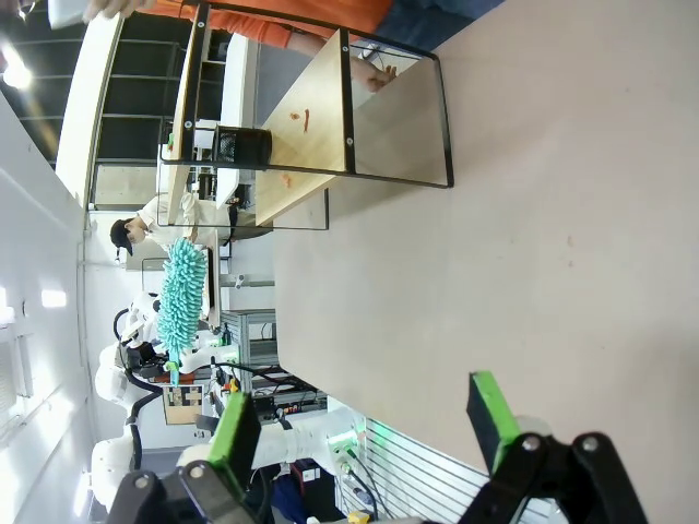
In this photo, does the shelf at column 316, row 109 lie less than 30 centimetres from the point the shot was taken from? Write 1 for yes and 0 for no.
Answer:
0
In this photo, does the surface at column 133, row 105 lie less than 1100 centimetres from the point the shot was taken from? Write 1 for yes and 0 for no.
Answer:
1
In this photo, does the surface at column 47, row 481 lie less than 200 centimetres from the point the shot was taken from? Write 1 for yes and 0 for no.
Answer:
0
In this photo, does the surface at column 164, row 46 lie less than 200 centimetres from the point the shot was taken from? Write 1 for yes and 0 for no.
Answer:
0
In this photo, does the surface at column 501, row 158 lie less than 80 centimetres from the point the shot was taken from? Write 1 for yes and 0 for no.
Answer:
1
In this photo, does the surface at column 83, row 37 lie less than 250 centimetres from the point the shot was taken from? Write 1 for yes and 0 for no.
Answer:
0
